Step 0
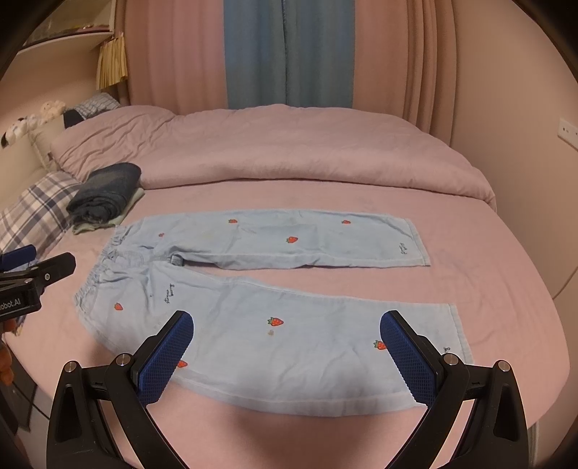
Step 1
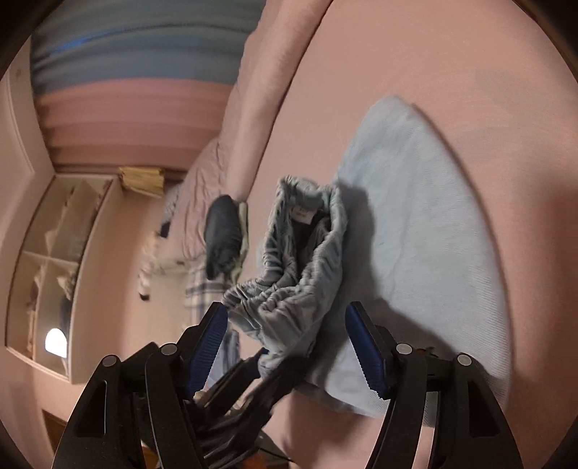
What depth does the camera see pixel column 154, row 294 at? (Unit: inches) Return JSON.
{"value_in": 43.3}
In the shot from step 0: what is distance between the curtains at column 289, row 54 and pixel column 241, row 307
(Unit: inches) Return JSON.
{"value_in": 42.0}
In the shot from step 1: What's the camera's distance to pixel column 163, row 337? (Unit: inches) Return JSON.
{"value_in": 42.0}
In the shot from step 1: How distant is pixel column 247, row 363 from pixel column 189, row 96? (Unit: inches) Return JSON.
{"value_in": 48.0}
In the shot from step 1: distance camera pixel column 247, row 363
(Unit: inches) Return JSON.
{"value_in": 5.5}
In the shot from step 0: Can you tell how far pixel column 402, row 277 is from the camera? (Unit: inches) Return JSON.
{"value_in": 9.8}
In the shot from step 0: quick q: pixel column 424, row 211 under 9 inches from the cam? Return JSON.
{"value": false}
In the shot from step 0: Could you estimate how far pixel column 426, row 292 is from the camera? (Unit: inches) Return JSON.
{"value_in": 9.2}
